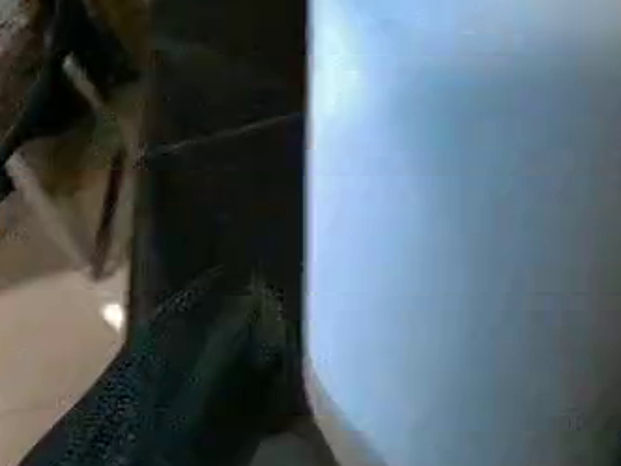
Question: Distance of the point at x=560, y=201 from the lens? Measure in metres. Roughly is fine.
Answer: 0.06

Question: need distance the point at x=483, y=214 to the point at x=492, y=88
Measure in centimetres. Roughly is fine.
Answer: 1

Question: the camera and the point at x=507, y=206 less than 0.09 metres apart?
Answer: Yes.

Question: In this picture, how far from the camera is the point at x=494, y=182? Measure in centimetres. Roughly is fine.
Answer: 6

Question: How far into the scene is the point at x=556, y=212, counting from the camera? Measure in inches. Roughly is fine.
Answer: 2

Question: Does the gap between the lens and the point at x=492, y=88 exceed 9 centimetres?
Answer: No.

